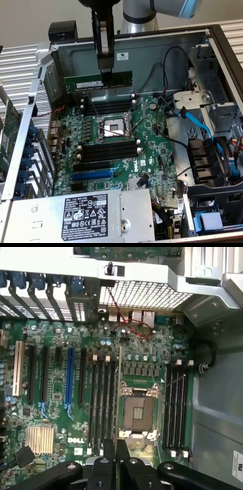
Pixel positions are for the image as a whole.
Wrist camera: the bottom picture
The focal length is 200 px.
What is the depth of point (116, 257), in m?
0.32
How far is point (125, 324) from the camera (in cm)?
33.2
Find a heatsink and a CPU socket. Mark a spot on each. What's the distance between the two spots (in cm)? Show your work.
Heatsink: pixel (40, 440), depth ≈ 31.7 cm
CPU socket: pixel (137, 412), depth ≈ 33.1 cm
Offset in the image plane ≈ 16.2 cm
Depth offset = 33.1 - 31.7 = 1.4 cm
Distance = √(offset in the image plane² + depth offset²) = √(16.2² + 1.4²) = 16.3 cm
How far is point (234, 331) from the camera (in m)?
0.24
